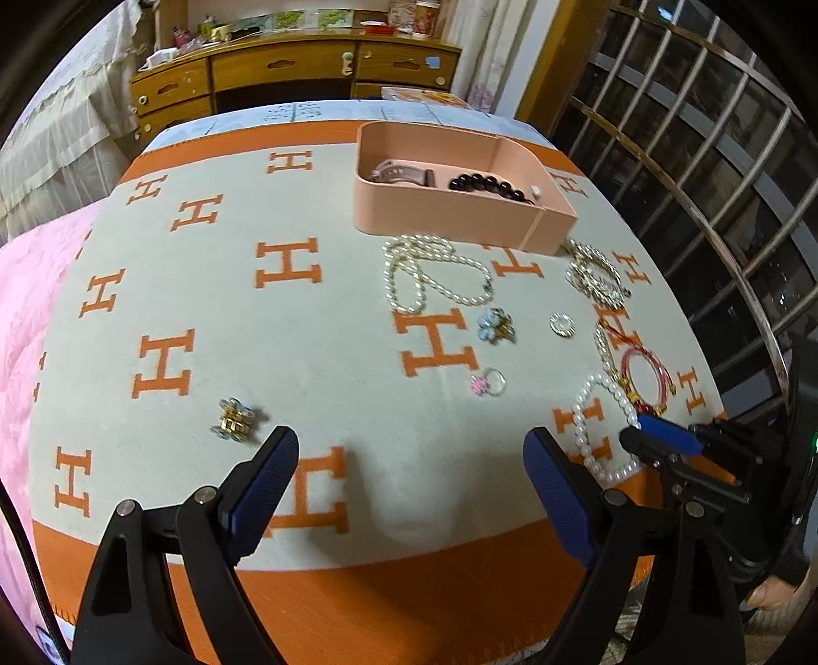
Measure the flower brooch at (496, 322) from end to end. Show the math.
Actual span ≈ 2.3 cm
Edges: (496, 307), (496, 342)
Apparent span = 342 − 307 = 35 px
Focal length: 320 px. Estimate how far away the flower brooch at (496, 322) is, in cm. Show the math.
Depth = focal length × actual span / apparent span = 320 × 2.3 / 35 = 21.0 cm
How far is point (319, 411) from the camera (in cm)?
15.9
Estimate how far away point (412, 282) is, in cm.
20.9
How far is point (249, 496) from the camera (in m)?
0.073
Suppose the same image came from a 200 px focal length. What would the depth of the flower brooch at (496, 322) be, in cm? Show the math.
Depth = focal length × actual span / apparent span = 200 × 2.3 / 35 = 13.1 cm
